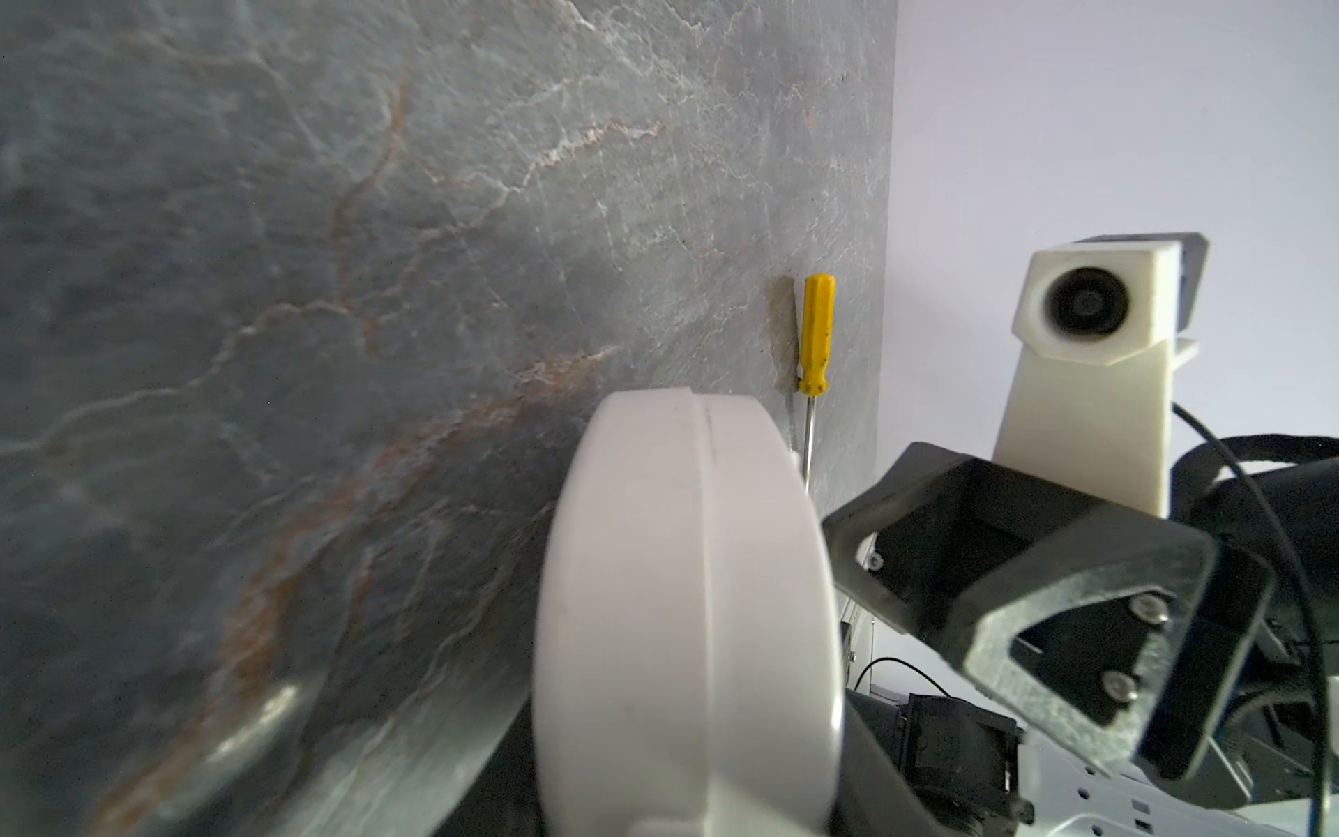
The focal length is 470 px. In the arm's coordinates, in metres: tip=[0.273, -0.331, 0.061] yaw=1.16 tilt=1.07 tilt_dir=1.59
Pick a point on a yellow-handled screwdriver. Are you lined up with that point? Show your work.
Yellow-handled screwdriver: at (820, 286)
Going straight down, the gripper lands at: (523, 618)
Offset right in the image ~ 0.199 m
Offset up in the image ~ 0.100 m
Image right, in the arm's axes = (cos(yaw), sin(yaw)) = (cos(1.16), sin(1.16)) = (0.399, 0.917)
Image up, in the arm's axes = (-sin(yaw), cos(yaw)) = (-0.917, 0.399)
Move = offset right * image right + offset up * image up = 0.199 * (0.399, 0.917) + 0.100 * (-0.917, 0.399) = (-0.012, 0.222) m
Target = tip + move = (0.273, -0.331) + (-0.012, 0.222) = (0.261, -0.109) m
Distance to move = sqrt((-0.012)**2 + 0.222**2) = 0.222 m
Lined up (within 0.02 m)? 0.222 >= 0.02, so no
